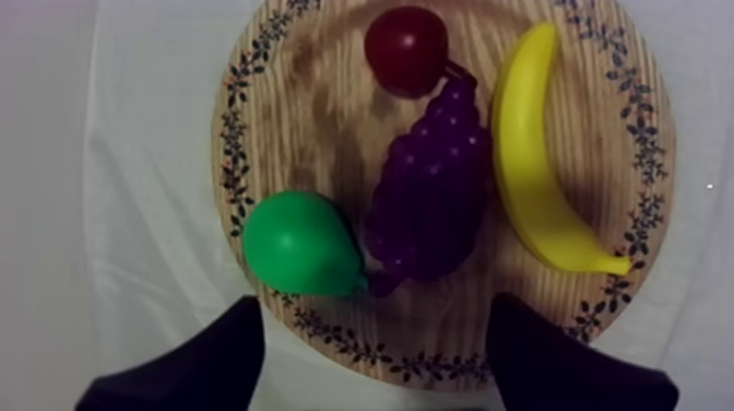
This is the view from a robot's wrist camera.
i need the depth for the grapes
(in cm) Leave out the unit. 22.8
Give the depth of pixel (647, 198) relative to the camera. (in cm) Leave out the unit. 22.0
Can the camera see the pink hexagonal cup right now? No
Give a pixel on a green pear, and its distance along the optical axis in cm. (297, 243), 25.3 centimetres
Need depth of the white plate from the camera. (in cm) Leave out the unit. White plate not found
